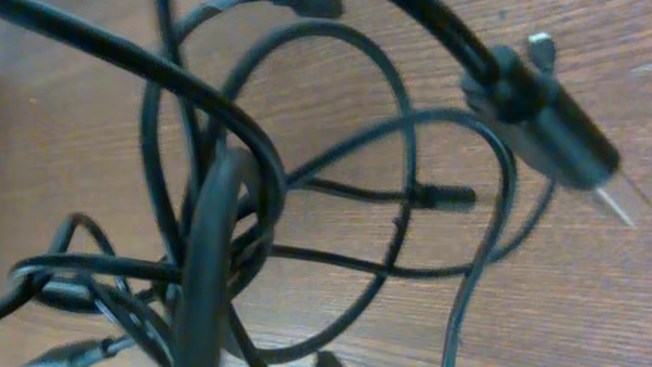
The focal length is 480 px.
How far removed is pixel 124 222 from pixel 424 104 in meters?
0.280

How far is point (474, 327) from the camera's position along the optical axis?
246mm

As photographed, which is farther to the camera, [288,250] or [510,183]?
[288,250]

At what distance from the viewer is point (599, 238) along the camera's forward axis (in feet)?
0.736

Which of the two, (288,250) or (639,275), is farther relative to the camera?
(288,250)

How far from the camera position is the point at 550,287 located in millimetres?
231

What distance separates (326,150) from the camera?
12.07 inches

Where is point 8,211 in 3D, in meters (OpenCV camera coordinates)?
(-0.384, 0.034, 0.539)

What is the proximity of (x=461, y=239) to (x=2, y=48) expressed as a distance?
0.652 m

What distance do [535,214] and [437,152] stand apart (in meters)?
0.058

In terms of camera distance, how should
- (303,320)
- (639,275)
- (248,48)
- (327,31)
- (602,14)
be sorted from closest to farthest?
1. (639,275)
2. (602,14)
3. (303,320)
4. (327,31)
5. (248,48)

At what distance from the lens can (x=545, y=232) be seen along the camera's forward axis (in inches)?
9.27

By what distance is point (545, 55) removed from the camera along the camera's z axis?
246 mm

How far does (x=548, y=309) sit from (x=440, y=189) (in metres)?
0.076

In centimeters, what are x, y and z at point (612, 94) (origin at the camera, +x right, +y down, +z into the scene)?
(12.6, -3.9, 23.0)

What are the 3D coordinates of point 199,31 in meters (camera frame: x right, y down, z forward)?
(-0.104, -0.125, 0.390)

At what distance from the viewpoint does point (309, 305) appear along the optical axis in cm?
29.7

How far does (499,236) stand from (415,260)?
0.045 meters

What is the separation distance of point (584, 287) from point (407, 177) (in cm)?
9.8

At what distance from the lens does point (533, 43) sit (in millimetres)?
250

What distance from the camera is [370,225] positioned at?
0.930ft

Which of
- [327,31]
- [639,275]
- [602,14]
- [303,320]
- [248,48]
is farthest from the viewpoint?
[248,48]

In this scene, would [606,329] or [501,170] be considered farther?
[501,170]
